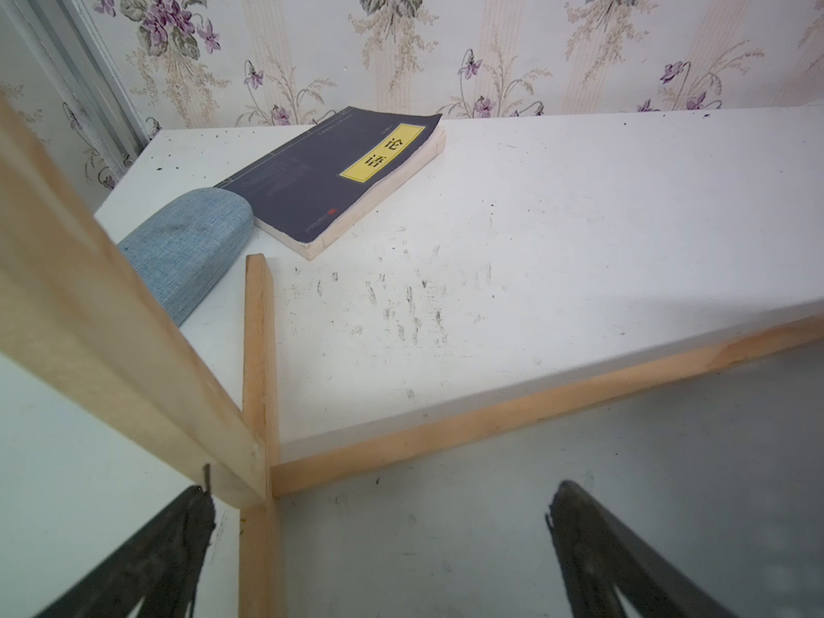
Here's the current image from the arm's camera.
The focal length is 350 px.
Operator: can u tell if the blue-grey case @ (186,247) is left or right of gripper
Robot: left
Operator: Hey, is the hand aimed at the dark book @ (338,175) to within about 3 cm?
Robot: no
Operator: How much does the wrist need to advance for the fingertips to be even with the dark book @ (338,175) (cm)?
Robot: around 25.7 cm
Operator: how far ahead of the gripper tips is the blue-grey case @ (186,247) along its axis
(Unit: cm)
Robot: around 16.4 cm
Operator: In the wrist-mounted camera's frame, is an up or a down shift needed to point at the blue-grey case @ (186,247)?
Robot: up
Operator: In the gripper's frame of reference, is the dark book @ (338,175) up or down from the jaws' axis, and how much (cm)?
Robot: up 4.5 cm
